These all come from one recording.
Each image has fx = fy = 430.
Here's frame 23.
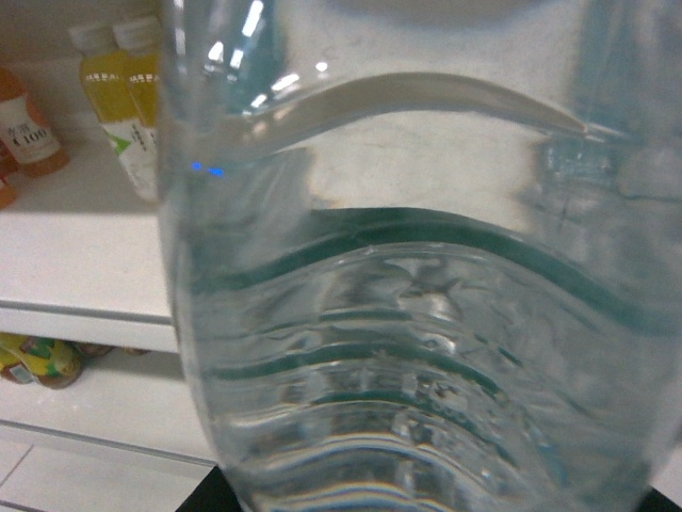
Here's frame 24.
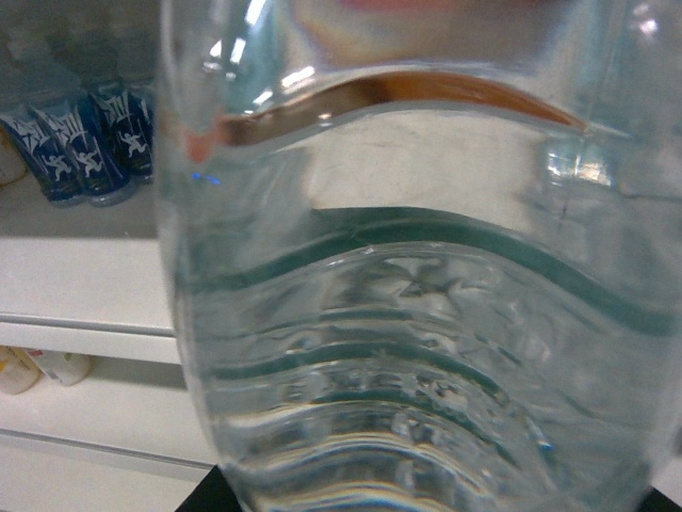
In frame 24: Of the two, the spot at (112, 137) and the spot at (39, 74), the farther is the spot at (112, 137).
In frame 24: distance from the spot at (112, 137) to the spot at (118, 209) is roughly 100 millimeters
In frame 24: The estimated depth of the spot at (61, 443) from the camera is 668 millimeters.
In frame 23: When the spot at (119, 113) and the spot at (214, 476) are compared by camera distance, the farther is the spot at (119, 113).
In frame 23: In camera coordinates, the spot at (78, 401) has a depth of 661 millimeters.
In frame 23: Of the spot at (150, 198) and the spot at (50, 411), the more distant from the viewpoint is the spot at (50, 411).
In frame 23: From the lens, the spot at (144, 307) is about 364 millimeters away.
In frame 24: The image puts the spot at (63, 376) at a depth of 722 millimeters.
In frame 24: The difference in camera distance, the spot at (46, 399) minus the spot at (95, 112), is 171 millimeters.
